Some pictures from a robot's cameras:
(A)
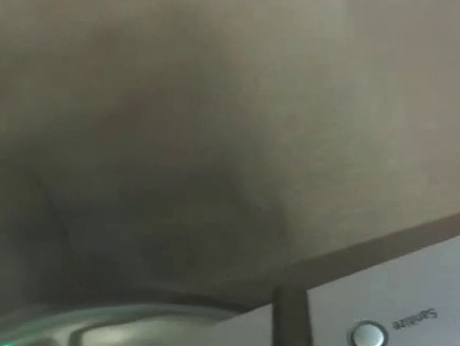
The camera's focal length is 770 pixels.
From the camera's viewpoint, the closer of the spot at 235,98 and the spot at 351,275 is the spot at 351,275.
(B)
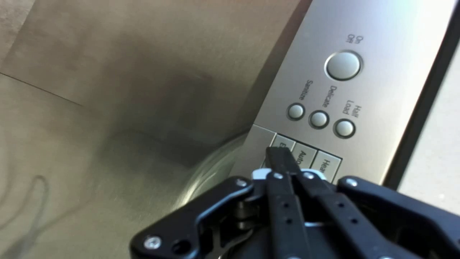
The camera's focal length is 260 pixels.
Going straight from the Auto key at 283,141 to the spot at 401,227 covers 9.2 cm.
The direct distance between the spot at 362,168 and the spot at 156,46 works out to 75.4 cm.
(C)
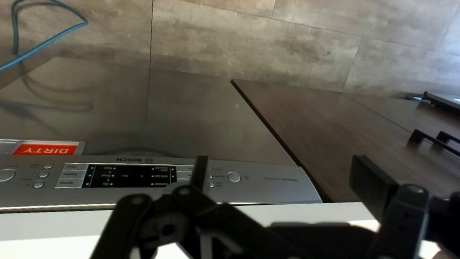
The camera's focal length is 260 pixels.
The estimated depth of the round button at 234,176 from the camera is 41.5 cm.
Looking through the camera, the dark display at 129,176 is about 36.9 cm away.
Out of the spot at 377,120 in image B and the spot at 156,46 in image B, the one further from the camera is the spot at 156,46 in image B.
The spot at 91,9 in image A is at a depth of 47.2 cm.
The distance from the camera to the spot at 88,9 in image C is 88.7 cm.
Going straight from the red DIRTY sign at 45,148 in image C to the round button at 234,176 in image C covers 28.4 cm.
